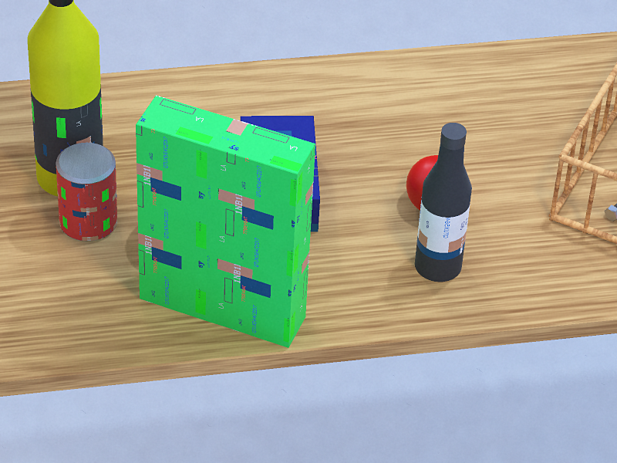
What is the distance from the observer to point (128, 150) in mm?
2908

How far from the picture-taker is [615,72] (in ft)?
9.45

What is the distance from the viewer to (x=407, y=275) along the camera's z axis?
9.078 feet

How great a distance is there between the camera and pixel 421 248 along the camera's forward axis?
273.9 cm

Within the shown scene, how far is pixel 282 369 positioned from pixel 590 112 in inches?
46.36

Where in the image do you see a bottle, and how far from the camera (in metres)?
[444,210], 2.671 metres

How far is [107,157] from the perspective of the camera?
8.979ft

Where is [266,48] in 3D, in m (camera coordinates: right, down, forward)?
(-0.085, -0.372, 4.456)

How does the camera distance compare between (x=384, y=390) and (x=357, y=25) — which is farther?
(x=357, y=25)

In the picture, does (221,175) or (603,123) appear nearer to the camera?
(221,175)

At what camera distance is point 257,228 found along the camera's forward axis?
8.367ft

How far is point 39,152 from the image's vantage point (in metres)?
2.81

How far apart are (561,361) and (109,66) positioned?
1134 mm

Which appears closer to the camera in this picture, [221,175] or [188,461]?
[221,175]

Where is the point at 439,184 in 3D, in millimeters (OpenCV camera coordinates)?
(158, -57, 2656)

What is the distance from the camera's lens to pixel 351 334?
269.4 cm

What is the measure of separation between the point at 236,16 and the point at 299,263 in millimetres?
1988

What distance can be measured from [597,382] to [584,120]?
44.78 inches
